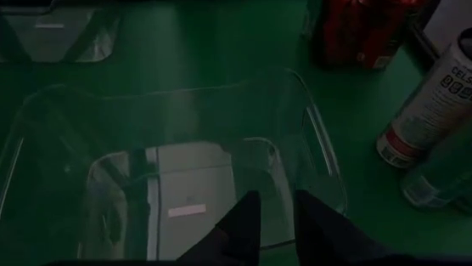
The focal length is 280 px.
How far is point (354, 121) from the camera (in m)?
0.375
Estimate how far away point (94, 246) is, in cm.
27.9
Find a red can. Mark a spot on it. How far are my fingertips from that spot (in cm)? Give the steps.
Where the fingertips would meet: at (269, 201), depth ≈ 10.9 cm
Red can: at (361, 28), depth ≈ 36.5 cm
Forward = object depth - fingertip depth = 36.5 - 10.9 = 25.6 cm
Right of the fingertips ≈ 14.7 cm
Down from the fingertips ≈ -18.6 cm
Distance = √(forward² + right² + down²) = √(25.6² + 14.7² + (-18.6)²) = 34.9 cm
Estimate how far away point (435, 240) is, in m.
0.293
